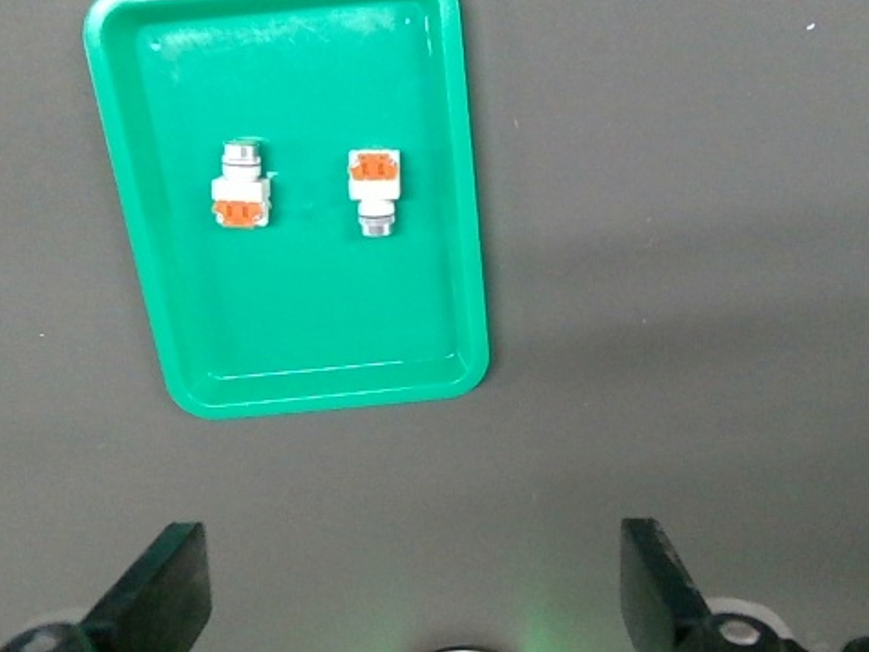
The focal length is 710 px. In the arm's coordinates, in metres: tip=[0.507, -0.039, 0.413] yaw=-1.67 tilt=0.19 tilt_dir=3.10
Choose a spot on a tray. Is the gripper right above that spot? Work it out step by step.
Tray: at (309, 347)
Where the gripper would land: (442, 232)
Error right in the picture ≈ -0.115 m
Error up in the picture ≈ -0.097 m
Picture right, in the arm's axes = (cos(yaw), sin(yaw)) = (cos(-1.67), sin(-1.67)) = (-0.099, -0.995)
Picture up, in the arm's axes = (-sin(yaw), cos(yaw)) = (0.995, -0.099)
Move = error right × picture right + error up × picture up = -0.115 × (-0.099, -0.995) + (-0.097) × (0.995, -0.099) = (-0.085, 0.124) m
New position = tip + move = (0.507, -0.039) + (-0.085, 0.124) = (0.422, 0.085) m
Length of the move = √((-0.085)² + 0.124²) = 0.150 m
Lined up (within 0.02 m)? 0.150 ≥ 0.02, so no
